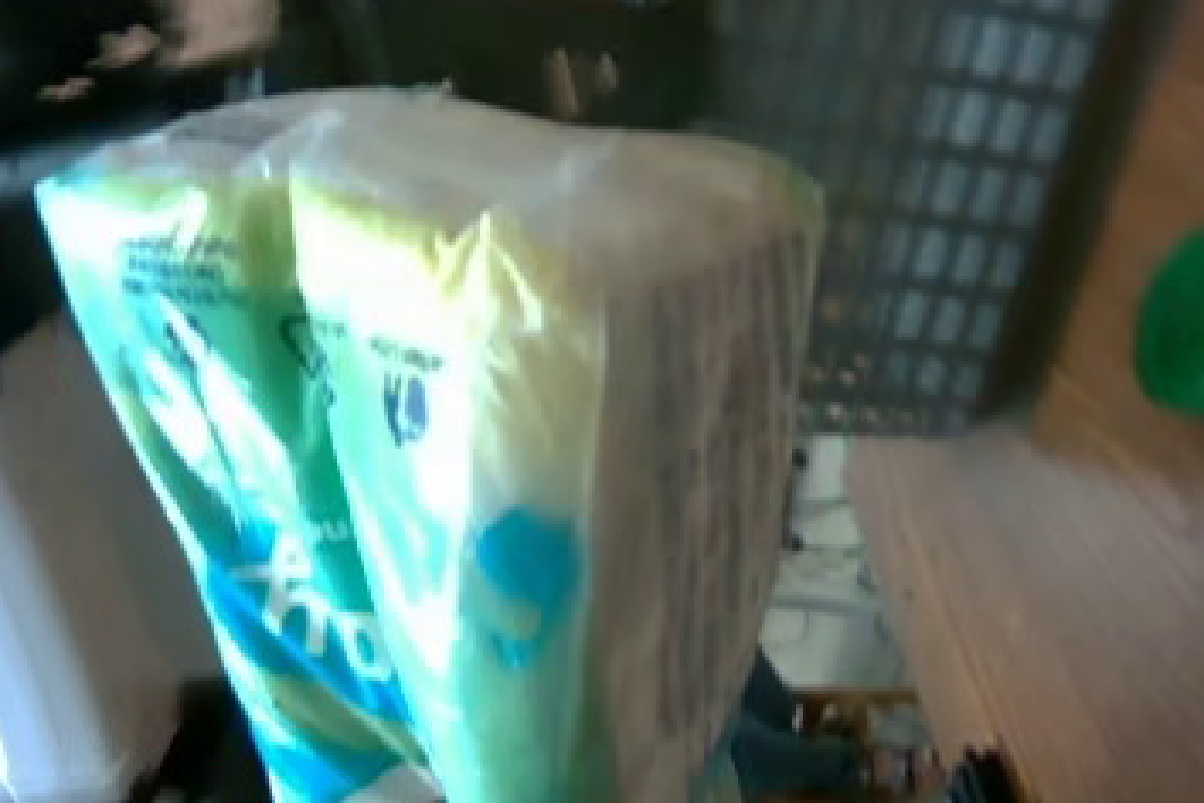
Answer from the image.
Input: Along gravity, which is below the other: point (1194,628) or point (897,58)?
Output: Point (1194,628)
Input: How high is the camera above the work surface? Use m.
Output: Approx. 0.314 meters
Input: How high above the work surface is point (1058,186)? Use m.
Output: Approx. 0.021 meters
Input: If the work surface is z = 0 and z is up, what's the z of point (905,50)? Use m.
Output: Approx. 0.132 meters
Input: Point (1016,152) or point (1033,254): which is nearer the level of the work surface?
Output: Point (1033,254)
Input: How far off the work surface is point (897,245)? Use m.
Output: Approx. 0.105 meters
